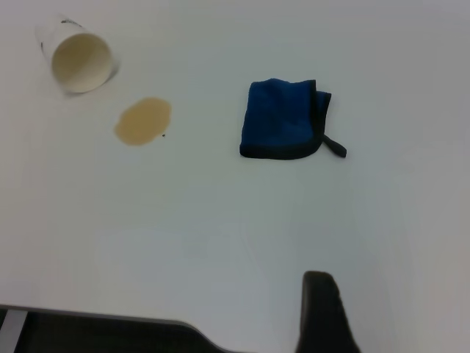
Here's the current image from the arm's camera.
For a 4.1 centimeters opening, is the stain near (x=143, y=121) narrow enough?
A. Yes
B. No
Answer: B. No
distance from camera to the rag near (x=283, y=118)?
A. 59.1 centimeters
B. 116.1 centimeters
C. 30.1 centimeters
D. 15.3 centimeters
Answer: A. 59.1 centimeters
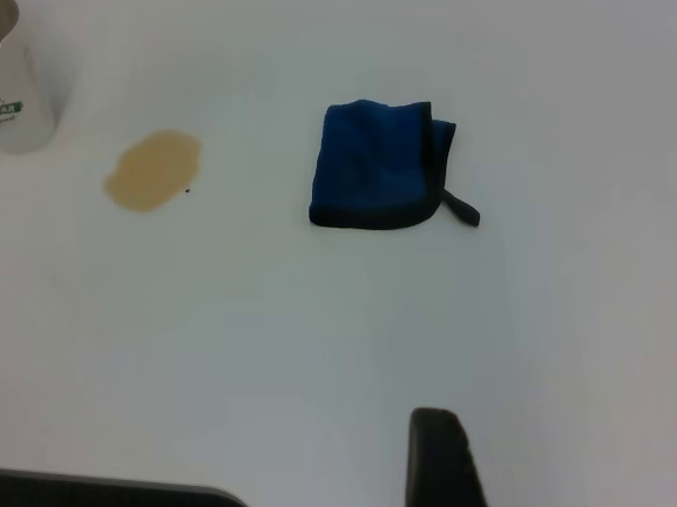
distance from camera to the stain near (x=154, y=169)?
A. 35.7 centimeters
B. 188.5 centimeters
C. 108.3 centimeters
D. 62.2 centimeters
Answer: D. 62.2 centimeters
